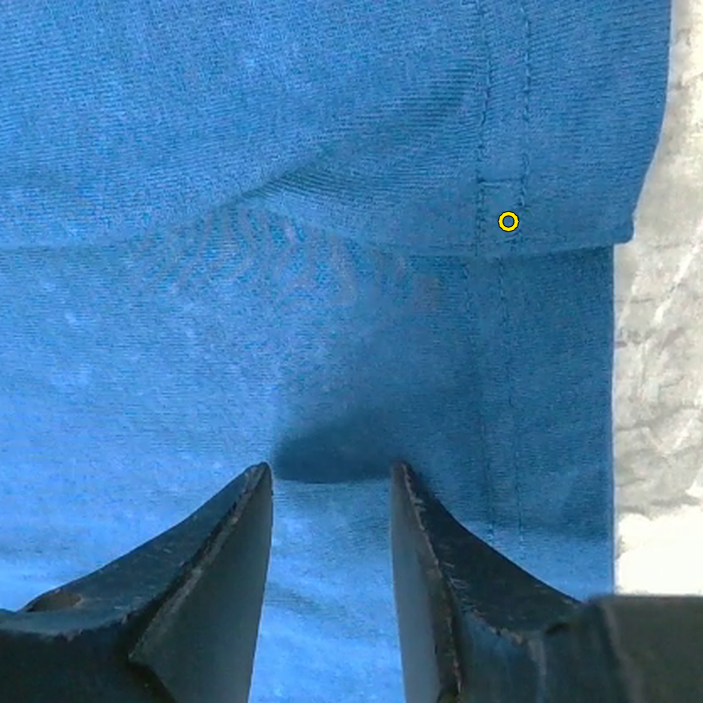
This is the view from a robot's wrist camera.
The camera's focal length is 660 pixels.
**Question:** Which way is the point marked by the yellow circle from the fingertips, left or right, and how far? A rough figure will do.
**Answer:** 0.03 m to the right

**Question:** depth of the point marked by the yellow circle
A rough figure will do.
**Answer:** 0.11 m

